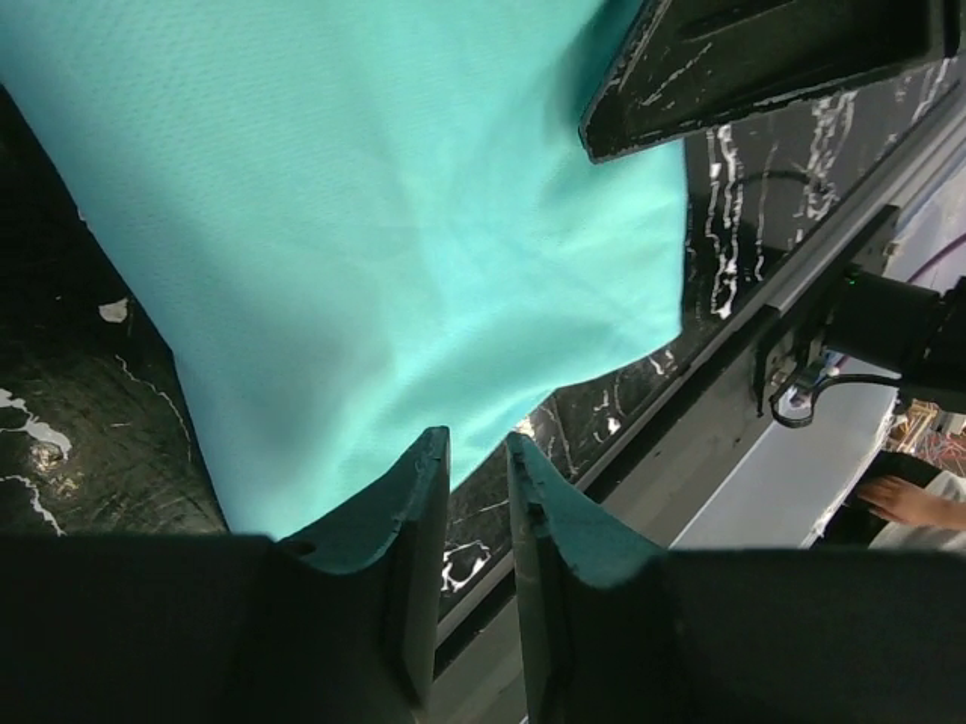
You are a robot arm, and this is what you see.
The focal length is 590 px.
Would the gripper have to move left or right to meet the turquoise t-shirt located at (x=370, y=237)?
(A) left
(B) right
A
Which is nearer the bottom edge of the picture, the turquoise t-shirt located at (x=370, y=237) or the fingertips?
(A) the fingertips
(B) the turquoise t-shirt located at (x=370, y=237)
A
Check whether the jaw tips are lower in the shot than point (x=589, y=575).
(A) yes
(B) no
B
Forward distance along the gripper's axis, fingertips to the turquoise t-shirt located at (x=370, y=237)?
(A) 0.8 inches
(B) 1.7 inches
B
